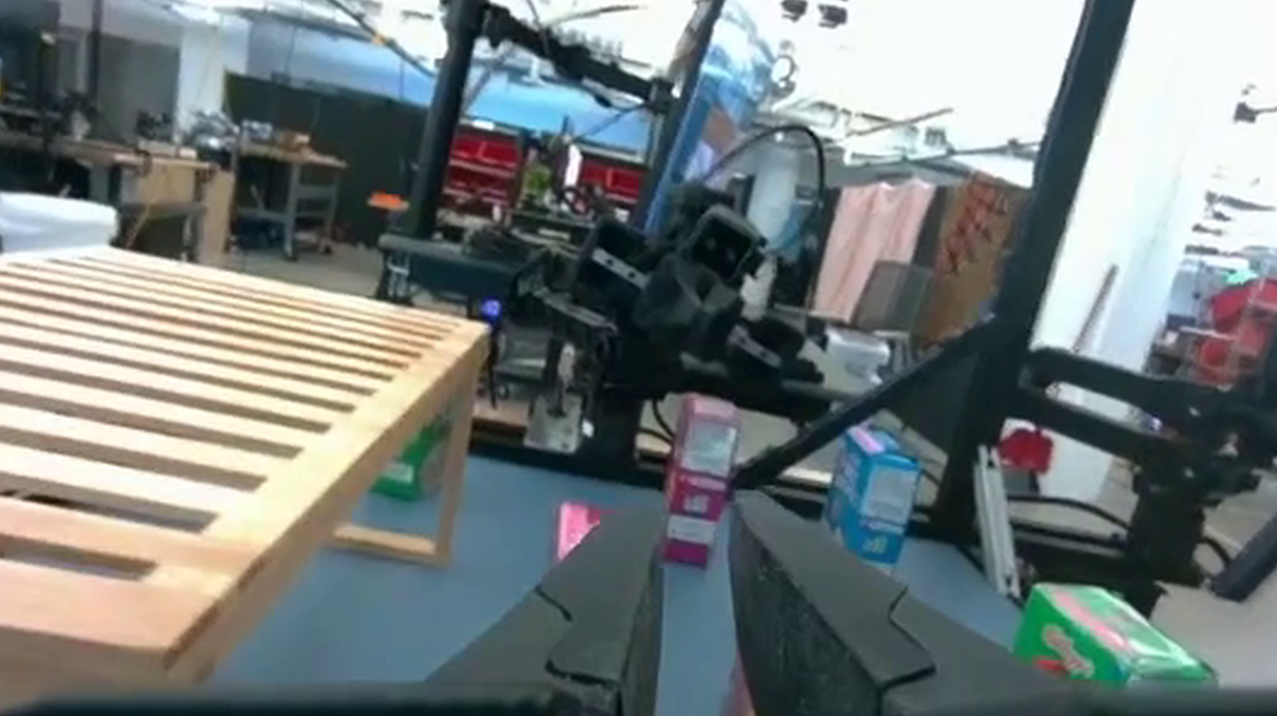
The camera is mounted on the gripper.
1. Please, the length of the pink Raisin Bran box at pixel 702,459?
13.0 cm
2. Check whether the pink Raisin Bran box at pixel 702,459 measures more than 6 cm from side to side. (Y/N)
N
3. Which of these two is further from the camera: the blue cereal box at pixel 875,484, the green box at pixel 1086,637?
The blue cereal box
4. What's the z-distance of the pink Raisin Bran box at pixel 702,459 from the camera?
60.8 cm
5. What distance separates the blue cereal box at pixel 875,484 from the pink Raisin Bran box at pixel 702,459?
13.1 cm
